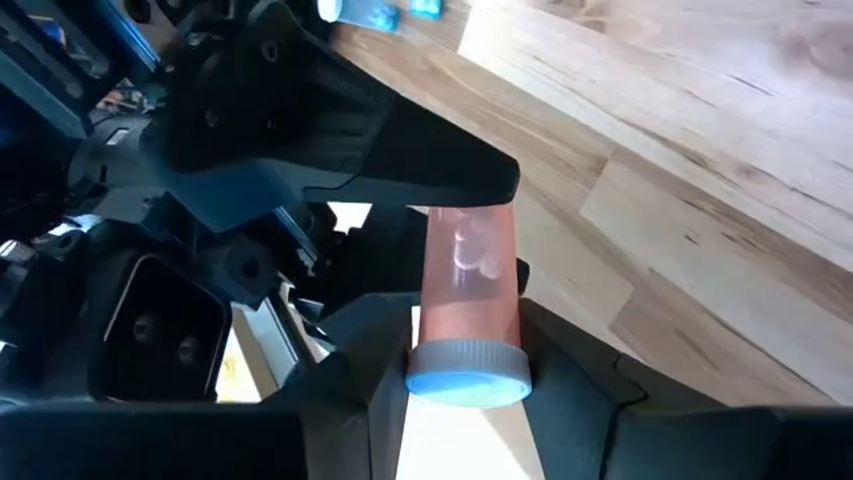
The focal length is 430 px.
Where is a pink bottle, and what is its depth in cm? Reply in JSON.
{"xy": [469, 372], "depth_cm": 8.2}
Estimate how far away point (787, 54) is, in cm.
16.7
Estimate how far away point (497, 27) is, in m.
0.28
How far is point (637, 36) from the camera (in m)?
0.21
